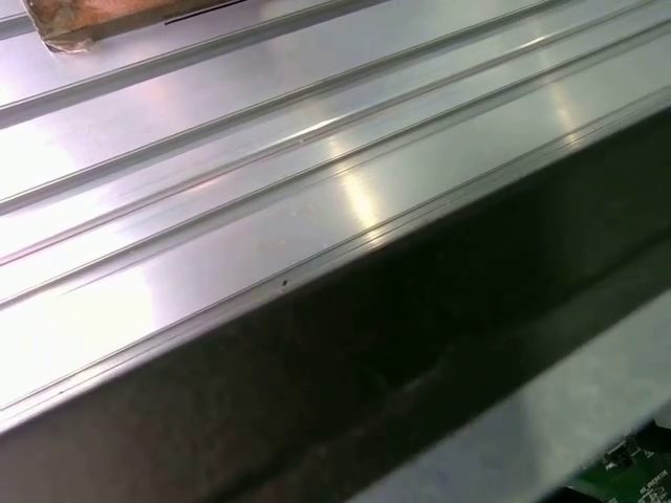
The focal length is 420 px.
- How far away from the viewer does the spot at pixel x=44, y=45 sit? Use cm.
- 19.0 cm
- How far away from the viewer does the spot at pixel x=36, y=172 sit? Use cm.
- 18.3 cm
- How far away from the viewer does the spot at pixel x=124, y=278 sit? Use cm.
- 18.3 cm
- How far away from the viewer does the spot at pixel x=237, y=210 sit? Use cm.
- 19.7 cm
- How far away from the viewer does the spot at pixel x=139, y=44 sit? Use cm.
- 19.9 cm
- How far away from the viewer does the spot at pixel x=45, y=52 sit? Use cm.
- 19.0 cm
